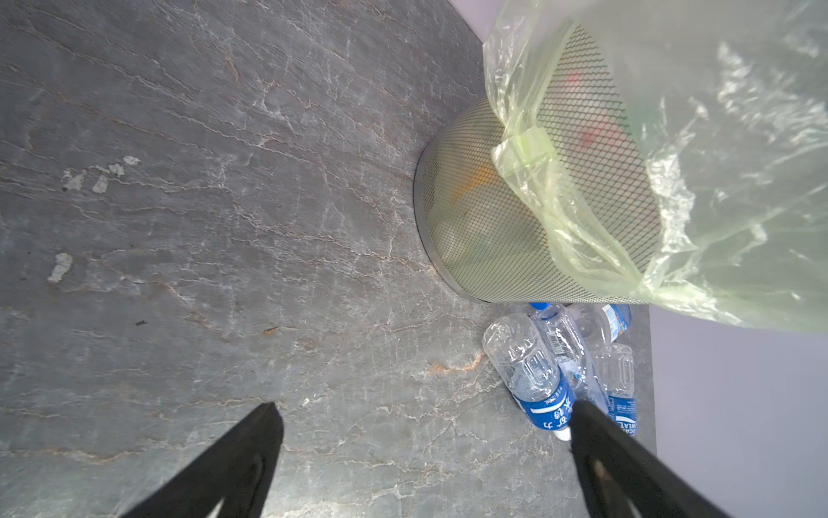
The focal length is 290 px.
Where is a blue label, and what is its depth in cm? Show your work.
Position in the image: (550, 412)
Opposite edges: (529, 418), (573, 395)
Apparent size = √((573 − 529)² + (418 − 395)²) = 50 px
Physical size ≈ 5.7 cm
Depth = focal length × physical size / apparent size = 290 × 5.7 / 50 = 33.1 cm
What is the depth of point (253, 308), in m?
0.213
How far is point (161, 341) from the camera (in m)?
0.180
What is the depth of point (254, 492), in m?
0.082
